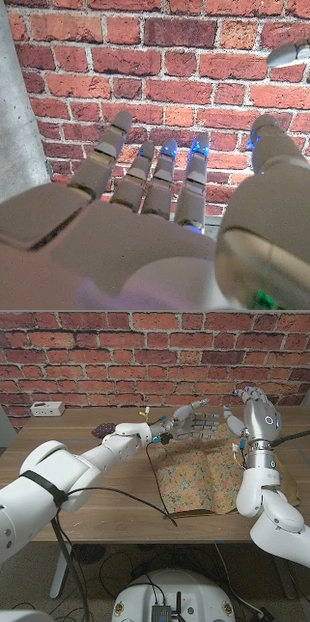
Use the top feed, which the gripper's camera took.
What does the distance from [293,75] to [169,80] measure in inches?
12.84

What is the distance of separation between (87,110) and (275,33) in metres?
0.55

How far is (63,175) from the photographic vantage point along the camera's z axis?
0.84 m

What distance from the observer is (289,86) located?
55.0 cm

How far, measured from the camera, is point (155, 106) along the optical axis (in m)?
0.64

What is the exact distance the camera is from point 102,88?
0.65m

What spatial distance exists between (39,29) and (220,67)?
48.4 cm

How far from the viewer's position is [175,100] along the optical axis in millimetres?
626

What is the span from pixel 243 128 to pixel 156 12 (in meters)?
0.37

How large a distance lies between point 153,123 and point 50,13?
1.183ft

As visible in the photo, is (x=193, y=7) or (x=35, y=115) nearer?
(x=193, y=7)

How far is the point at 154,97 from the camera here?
0.63 meters

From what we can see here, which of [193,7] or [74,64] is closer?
[193,7]

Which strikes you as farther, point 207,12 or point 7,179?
point 7,179

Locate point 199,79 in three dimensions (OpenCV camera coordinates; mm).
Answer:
(124, -190, 586)

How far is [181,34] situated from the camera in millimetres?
546

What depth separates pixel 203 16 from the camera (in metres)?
0.52

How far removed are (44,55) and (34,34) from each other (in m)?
0.05

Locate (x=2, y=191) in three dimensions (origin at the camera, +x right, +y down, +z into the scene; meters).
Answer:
(-0.466, 0.107, 0.709)

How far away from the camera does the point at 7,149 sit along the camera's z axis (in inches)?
28.39

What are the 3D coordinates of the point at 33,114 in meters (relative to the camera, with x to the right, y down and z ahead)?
(-0.400, -0.123, 0.765)
